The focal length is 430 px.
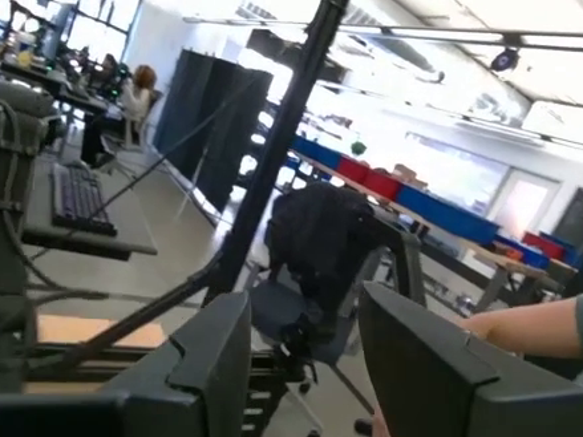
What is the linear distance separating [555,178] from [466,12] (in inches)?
79.33

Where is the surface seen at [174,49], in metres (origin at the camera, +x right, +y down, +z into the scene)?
(-1.295, -1.860, 4.670)

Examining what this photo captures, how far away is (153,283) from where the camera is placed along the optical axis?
2.684m

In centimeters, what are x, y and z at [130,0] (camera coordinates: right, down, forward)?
(-166.3, -225.1, 433.0)

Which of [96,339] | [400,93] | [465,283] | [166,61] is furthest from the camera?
[400,93]

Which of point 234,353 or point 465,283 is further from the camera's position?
point 465,283

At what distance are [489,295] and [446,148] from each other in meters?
2.307

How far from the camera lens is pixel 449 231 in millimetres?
3518

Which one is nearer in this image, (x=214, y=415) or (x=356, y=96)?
(x=214, y=415)

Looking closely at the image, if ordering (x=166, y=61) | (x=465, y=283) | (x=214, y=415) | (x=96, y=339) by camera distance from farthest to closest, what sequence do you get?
(x=166, y=61), (x=465, y=283), (x=96, y=339), (x=214, y=415)

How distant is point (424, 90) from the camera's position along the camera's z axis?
202.66 inches

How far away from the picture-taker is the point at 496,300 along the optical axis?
11.296 feet

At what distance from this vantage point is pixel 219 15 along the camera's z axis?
476.5cm

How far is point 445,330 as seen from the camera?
78 millimetres

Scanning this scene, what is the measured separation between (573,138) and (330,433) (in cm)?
437.2

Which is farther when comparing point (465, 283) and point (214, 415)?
point (465, 283)

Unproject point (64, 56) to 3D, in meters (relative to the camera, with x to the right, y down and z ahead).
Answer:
(-1.811, -1.292, 3.298)

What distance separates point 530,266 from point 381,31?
2.238 meters

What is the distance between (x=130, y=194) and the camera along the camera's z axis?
4.381ft

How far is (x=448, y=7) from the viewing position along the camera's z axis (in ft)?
13.922

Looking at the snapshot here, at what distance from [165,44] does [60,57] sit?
1.554 m

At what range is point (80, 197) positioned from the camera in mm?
1111

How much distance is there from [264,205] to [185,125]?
4.513 metres
